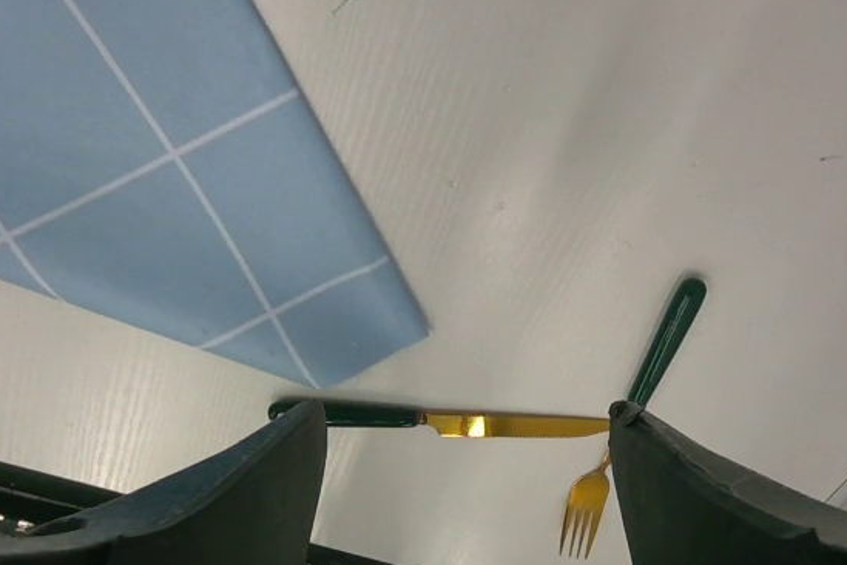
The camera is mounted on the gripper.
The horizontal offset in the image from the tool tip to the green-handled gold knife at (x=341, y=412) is 0.07 m to the left.
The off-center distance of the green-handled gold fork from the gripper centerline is 0.07 m to the right.
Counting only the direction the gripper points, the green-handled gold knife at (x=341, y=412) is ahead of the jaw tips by 0.10 m.
